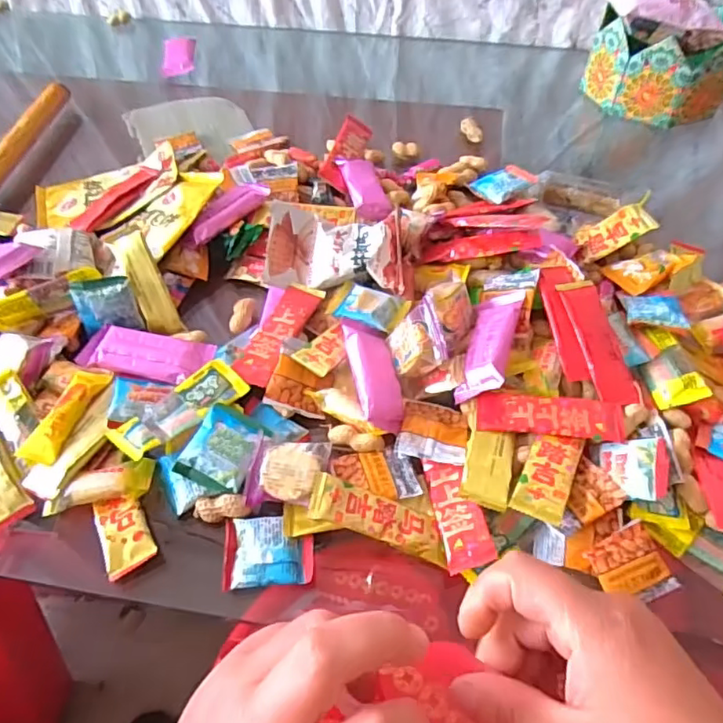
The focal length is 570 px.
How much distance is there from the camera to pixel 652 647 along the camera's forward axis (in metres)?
0.22

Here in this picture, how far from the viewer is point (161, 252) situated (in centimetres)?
50.2

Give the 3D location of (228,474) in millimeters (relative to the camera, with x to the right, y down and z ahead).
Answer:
(-93, 79, 401)

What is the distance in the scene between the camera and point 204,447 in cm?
40.5

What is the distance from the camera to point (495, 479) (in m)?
0.39

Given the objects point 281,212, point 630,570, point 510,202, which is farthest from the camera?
point 510,202

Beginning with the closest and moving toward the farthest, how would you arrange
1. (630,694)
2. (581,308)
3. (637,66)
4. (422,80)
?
(630,694) → (581,308) → (637,66) → (422,80)

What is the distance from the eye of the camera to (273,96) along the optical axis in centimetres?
90.2

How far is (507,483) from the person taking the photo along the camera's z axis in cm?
39.0

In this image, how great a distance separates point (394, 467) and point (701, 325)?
0.961 ft

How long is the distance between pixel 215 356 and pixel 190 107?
588mm

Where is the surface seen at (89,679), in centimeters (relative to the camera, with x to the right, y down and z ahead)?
(-37.9, 44.2, 79.7)

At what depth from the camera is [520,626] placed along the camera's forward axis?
251mm

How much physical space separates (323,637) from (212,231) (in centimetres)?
40.9

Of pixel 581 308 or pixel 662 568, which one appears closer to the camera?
pixel 662 568

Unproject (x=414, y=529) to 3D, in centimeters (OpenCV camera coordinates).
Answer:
(3.5, 11.2, 38.1)

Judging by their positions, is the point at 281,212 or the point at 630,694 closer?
the point at 630,694

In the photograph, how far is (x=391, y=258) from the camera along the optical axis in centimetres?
48.5

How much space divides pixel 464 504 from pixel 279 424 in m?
0.15

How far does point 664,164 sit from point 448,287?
638 mm

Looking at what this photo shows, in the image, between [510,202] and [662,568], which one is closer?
[662,568]

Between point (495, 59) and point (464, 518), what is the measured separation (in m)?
0.68

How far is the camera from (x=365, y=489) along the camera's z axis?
1.275 feet
